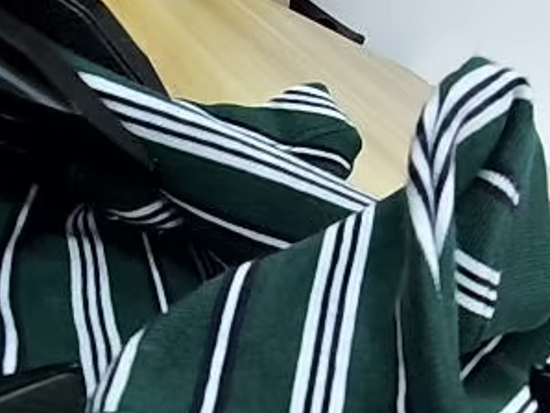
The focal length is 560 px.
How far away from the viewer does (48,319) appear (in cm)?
13.5

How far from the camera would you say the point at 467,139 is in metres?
0.110

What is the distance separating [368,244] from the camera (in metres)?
0.117

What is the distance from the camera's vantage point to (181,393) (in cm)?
10.6

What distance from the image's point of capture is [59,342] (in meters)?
0.130

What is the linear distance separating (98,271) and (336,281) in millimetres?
73

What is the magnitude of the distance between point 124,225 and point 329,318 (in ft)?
0.278

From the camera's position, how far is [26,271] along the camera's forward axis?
0.483ft

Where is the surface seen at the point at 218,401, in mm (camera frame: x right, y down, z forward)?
(-11, 37, 104)

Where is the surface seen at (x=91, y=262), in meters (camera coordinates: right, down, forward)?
(-0.050, 0.016, 0.157)

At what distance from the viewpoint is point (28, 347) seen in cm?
12.6

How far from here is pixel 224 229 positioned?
0.166 meters

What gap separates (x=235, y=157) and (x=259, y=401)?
77 mm

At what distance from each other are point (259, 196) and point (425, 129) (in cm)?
6.5

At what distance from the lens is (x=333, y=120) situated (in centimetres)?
21.9

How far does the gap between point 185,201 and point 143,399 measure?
0.069 metres

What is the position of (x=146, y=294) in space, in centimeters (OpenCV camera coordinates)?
(-3.5, 2.4, 15.4)

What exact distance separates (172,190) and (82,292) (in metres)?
0.037
